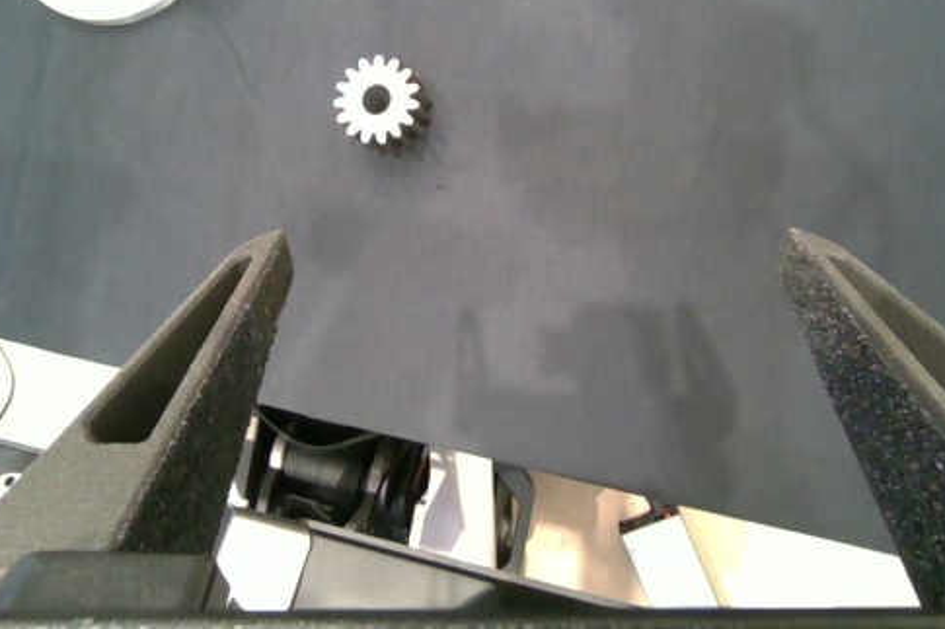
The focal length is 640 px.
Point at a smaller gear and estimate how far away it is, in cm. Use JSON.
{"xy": [382, 102], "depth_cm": 30.9}
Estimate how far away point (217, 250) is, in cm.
33.9
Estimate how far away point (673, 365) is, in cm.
29.6
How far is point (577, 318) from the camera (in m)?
0.304
